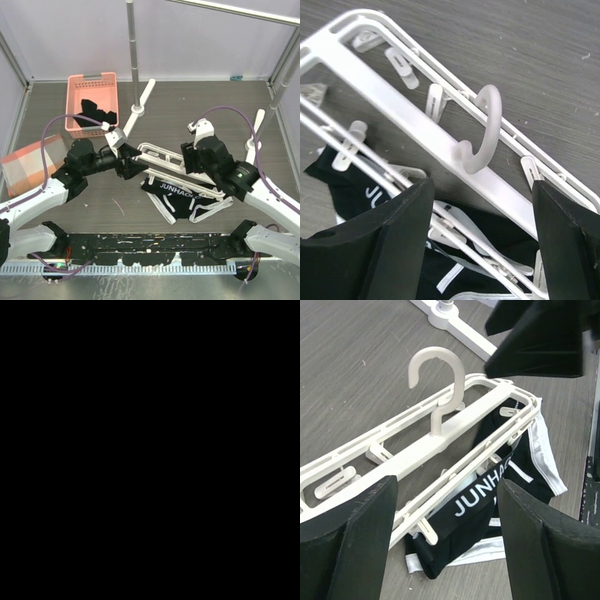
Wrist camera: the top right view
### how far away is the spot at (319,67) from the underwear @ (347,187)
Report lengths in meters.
0.148 m

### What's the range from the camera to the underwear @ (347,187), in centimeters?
29.8 cm

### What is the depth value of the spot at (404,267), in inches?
3.9 in

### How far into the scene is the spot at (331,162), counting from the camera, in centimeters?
29.4 cm

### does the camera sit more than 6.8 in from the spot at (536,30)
yes

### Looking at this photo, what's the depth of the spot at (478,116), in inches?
11.2 in

